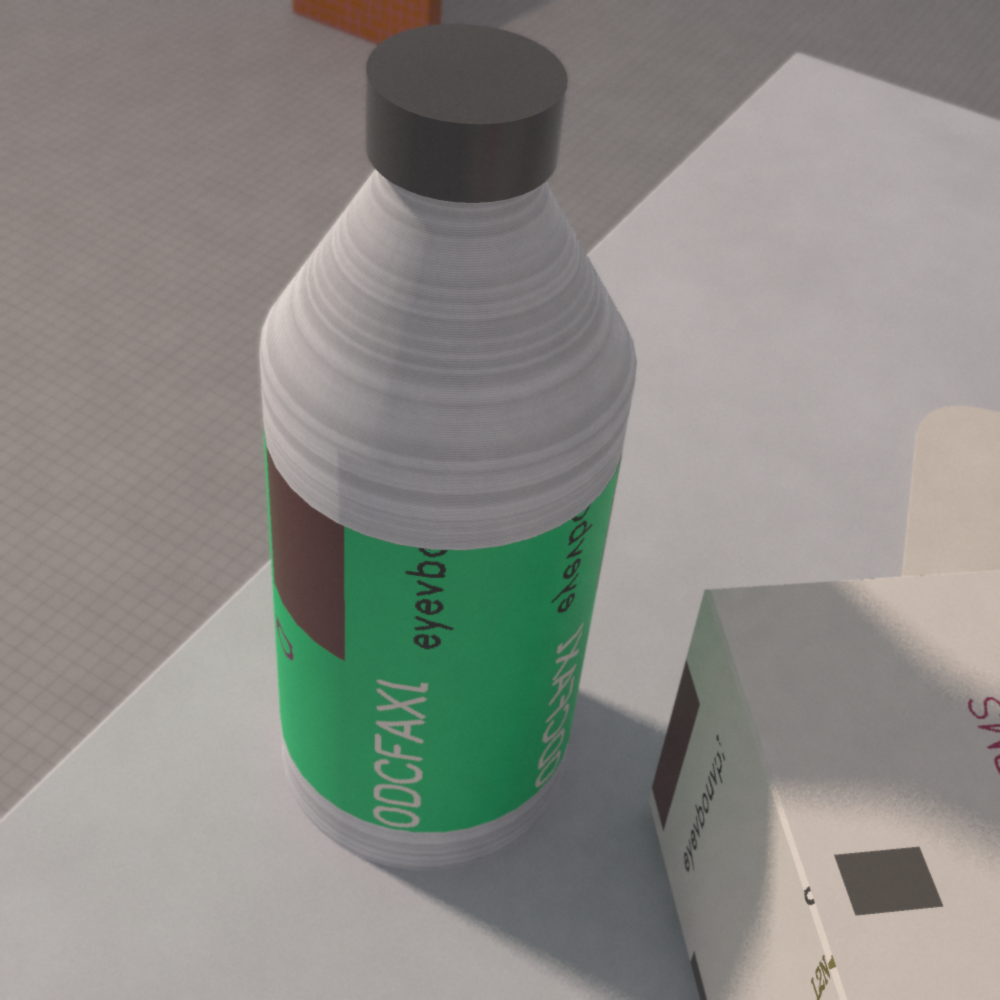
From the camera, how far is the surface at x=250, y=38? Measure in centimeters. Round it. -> 228
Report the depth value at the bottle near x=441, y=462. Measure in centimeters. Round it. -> 22
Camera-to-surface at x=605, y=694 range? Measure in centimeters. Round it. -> 34
